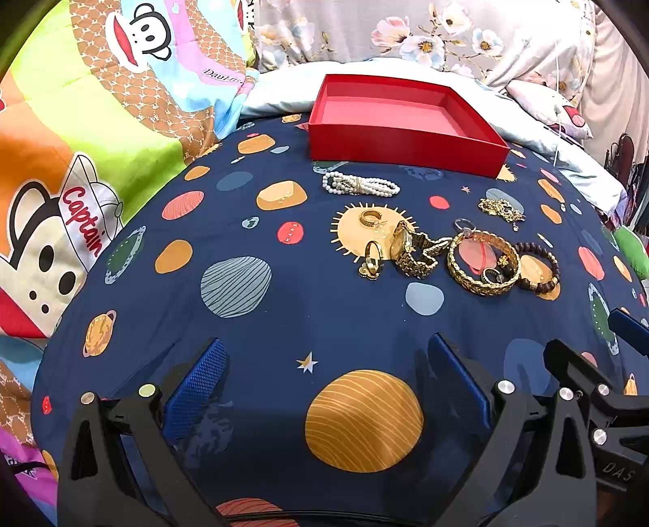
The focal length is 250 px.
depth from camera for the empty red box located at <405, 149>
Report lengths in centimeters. I'd say 24.1 cm.
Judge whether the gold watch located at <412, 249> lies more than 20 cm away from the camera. No.
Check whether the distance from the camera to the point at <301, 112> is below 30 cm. No.
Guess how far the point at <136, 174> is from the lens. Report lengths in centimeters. About 21.8 cm from the camera.
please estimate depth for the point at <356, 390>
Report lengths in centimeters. Roughly 10.7 cm.
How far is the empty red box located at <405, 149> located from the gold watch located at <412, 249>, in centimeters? Around 14.0 cm.
